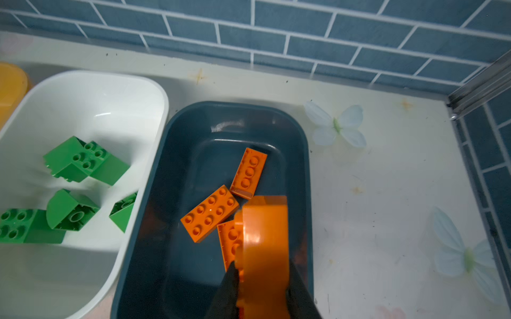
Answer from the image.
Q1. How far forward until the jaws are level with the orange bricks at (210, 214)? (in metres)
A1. Roughly 0.107m

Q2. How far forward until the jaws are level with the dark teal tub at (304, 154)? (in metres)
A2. Roughly 0.126m

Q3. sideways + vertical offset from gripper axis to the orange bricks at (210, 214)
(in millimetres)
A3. 56mm left; 58mm down

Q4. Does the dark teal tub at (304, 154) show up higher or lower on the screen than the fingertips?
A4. Higher

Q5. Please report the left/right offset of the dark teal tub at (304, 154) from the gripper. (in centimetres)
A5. 5.3cm right

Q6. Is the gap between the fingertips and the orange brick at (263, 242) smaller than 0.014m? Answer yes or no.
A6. No

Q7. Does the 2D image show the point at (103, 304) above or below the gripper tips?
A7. Below

